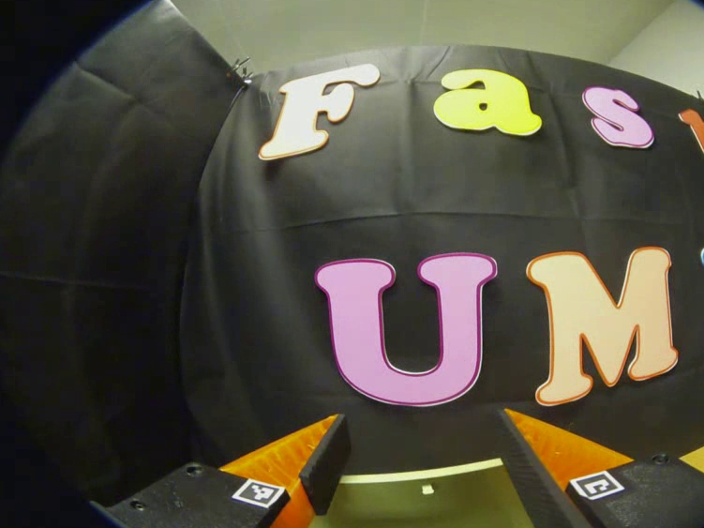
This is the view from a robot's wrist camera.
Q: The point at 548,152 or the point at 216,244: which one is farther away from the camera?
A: the point at 216,244
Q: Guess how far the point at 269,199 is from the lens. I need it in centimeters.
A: about 61.6 centimeters
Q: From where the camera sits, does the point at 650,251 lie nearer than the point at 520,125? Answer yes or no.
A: yes
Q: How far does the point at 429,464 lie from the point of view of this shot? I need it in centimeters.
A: about 44.3 centimeters
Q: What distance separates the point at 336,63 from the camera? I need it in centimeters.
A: about 65.5 centimeters
